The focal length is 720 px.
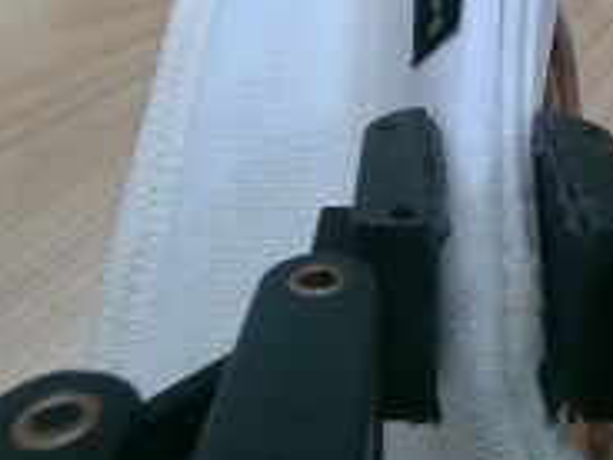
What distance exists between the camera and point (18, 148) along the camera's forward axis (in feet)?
0.65

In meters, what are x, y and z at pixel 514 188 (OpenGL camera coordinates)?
(0.030, 0.006, -0.101)

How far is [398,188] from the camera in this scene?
0.290 ft

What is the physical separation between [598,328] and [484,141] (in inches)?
1.49

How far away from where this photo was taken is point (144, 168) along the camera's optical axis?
187mm

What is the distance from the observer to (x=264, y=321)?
0.07m

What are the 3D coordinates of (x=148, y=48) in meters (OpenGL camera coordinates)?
(-0.044, 0.052, -0.213)

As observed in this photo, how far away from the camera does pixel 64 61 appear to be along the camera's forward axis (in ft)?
0.69

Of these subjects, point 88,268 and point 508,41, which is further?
point 88,268

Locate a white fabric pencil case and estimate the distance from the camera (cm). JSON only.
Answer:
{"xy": [348, 98], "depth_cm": 18.4}

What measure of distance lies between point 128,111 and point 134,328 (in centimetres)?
6.4

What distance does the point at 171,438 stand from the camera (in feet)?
0.23

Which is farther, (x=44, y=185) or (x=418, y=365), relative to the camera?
(x=44, y=185)

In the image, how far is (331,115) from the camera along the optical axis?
183 millimetres

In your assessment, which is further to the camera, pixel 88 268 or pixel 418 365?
pixel 88 268

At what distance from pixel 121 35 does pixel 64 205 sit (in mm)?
55

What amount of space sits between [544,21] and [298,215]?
78mm

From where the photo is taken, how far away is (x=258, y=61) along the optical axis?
19.4cm
